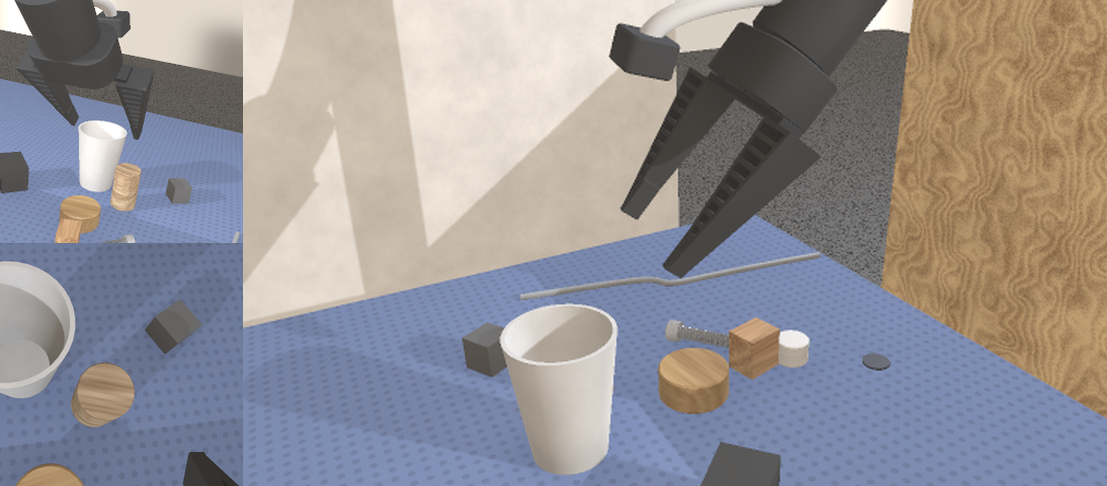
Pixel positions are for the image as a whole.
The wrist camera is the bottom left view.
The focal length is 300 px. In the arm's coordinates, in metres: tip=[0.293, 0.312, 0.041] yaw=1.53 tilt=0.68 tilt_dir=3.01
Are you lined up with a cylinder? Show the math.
Cylinder: at (102, 395)
Where the gripper would land if lowered vertically: (60, 459)
Offset right in the image ≈ 0.024 m
Offset up in the image ≈ 0.042 m
Image right, in the arm's axes = (cos(yaw), sin(yaw)) = (cos(1.53), sin(1.53)) = (0.041, 0.999)
Image up, in the arm's axes = (-sin(yaw), cos(yaw)) = (-0.999, 0.041)
Move = offset right × image right + offset up × image up = 0.024 × (0.041, 0.999) + 0.042 × (-0.999, 0.041) = (-0.041, 0.026) m
Target = tip + move = (0.293, 0.312) + (-0.041, 0.026) = (0.252, 0.338) m
Distance to move = √((-0.041)² + 0.026²) = 0.049 m
Lined up (within 0.02 m)? 0.049 ≥ 0.02, so no
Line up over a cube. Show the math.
Cube: at (172, 326)
Where the gripper would land if lowered vertically: (60, 459)
Offset right in the image ≈ 0.091 m
Offset up in the image ≈ 0.108 m
Image right, in the arm's axes = (cos(yaw), sin(yaw)) = (cos(1.53), sin(1.53)) = (0.041, 0.999)
Image up, in the arm's axes = (-sin(yaw), cos(yaw)) = (-0.999, 0.041)
Move = offset right × image right + offset up × image up = 0.091 × (0.041, 0.999) + 0.108 × (-0.999, 0.041) = (-0.104, 0.095) m
Target = tip + move = (0.293, 0.312) + (-0.104, 0.095) = (0.189, 0.407) m
Distance to move = √((-0.104)² + 0.095²) = 0.141 m
Lined up already (within 0.02 m)? 0.141 ≥ 0.02, so no
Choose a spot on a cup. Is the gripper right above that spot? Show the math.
Cup: at (5, 327)
Where the gripper would land if lowered vertically: (60, 459)
Offset right in the image ≈ -0.046 m
Offset up in the image ≈ 0.101 m
Image right, in the arm's axes = (cos(yaw), sin(yaw)) = (cos(1.53), sin(1.53)) = (0.041, 0.999)
Image up, in the arm's axes = (-sin(yaw), cos(yaw)) = (-0.999, 0.041)
Move = offset right × image right + offset up × image up = -0.046 × (0.041, 0.999) + 0.101 × (-0.999, 0.041) = (-0.103, -0.042) m
Target = tip + move = (0.293, 0.312) + (-0.103, -0.042) = (0.190, 0.270) m
Distance to move = √((-0.103)² + (-0.042)²) = 0.111 m
Lined up (within 0.02 m)? 0.111 ≥ 0.02, so no
